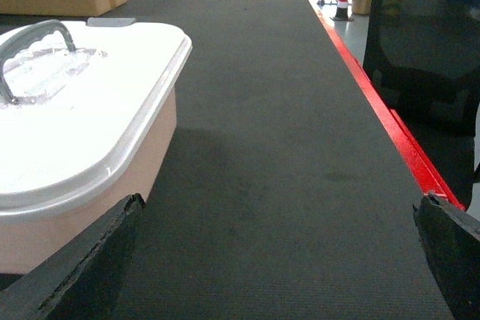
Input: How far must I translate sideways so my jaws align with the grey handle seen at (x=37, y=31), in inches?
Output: 8.5 in left
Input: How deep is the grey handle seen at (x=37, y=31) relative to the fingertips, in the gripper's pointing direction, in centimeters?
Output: roughly 25.5 cm
